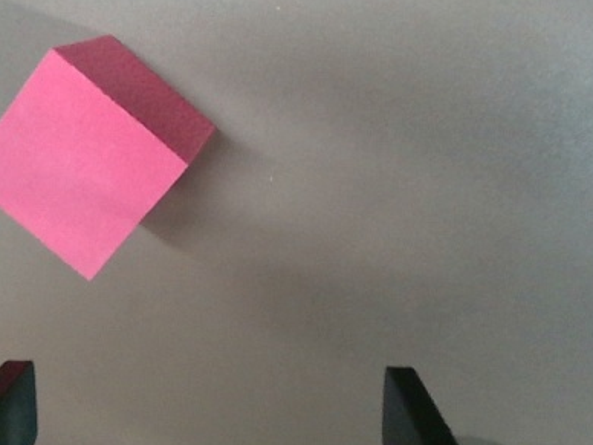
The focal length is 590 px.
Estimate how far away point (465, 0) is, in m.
0.23
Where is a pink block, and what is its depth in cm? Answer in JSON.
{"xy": [95, 136], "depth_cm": 20.0}
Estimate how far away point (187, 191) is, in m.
0.27
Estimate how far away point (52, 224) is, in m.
0.21
